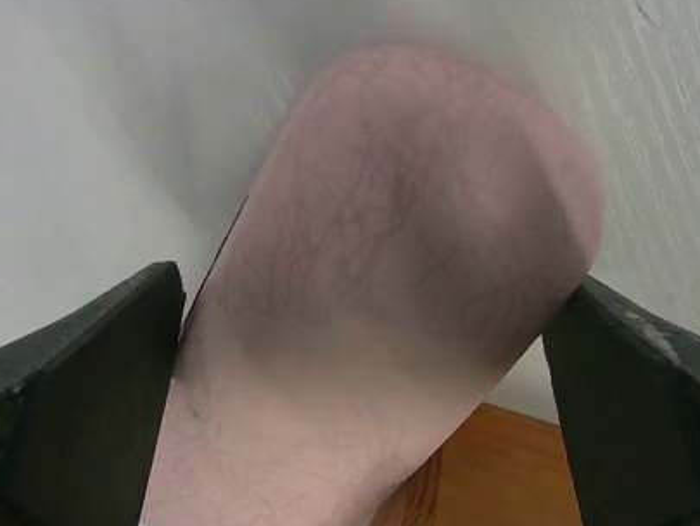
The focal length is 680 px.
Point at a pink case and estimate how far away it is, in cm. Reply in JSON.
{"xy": [412, 217], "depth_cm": 11.0}
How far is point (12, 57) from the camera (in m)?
0.146
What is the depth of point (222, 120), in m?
0.144
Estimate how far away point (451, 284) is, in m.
0.113
